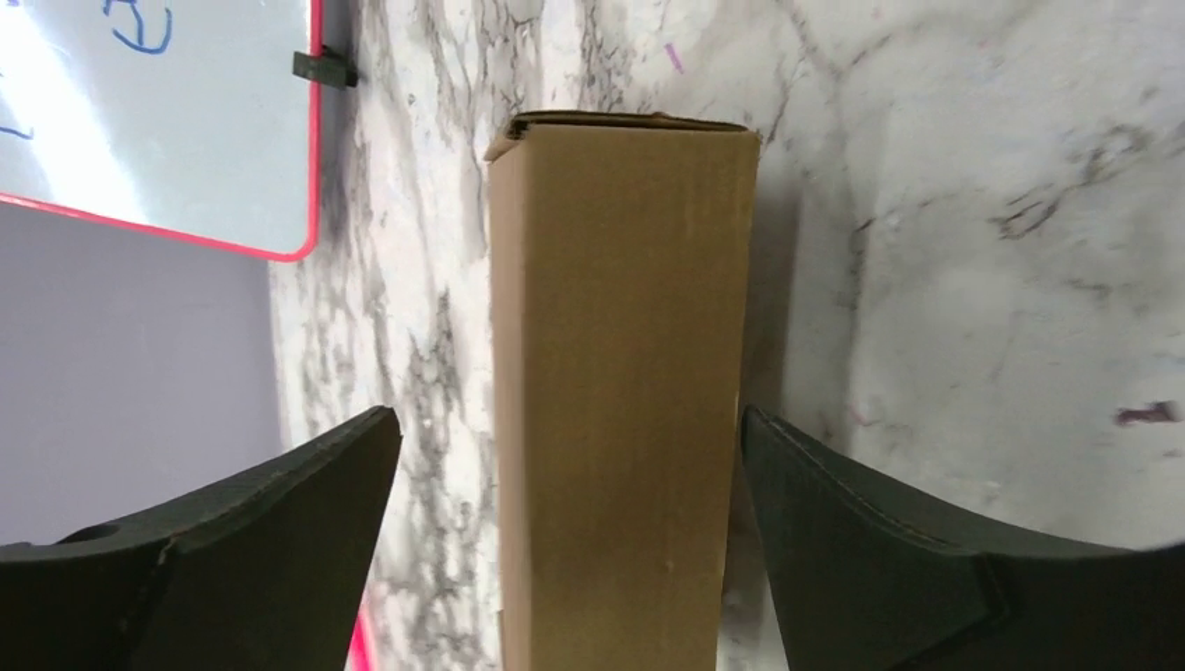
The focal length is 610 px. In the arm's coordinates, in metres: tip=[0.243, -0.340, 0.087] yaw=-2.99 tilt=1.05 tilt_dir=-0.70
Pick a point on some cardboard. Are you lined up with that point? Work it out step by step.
Cardboard: at (619, 188)
Spot straight below the gripper: (737, 378)
Gap right in the picture: about 0.023 m (measured in the arm's xy plane; from this camera angle, the point appears left of the landing spot)
Gap up in the picture: about 0.053 m
Picture right, in the arm's axes = (cos(yaw), sin(yaw)) = (cos(-2.99), sin(-2.99)) = (-0.989, -0.151)
Picture up, in the arm's axes = (-sin(yaw), cos(yaw)) = (0.151, -0.989)
Move = gap right * picture right + gap up * picture up = 0.023 * (-0.989, -0.151) + 0.053 * (0.151, -0.989) = (-0.015, -0.056) m
Target = tip + move = (0.243, -0.340) + (-0.015, -0.056) = (0.228, -0.396) m
Distance to move = sqrt((-0.015)^2 + (-0.056)^2) = 0.058 m
Lined up (within 0.02 m)? 0.058 >= 0.02, so no
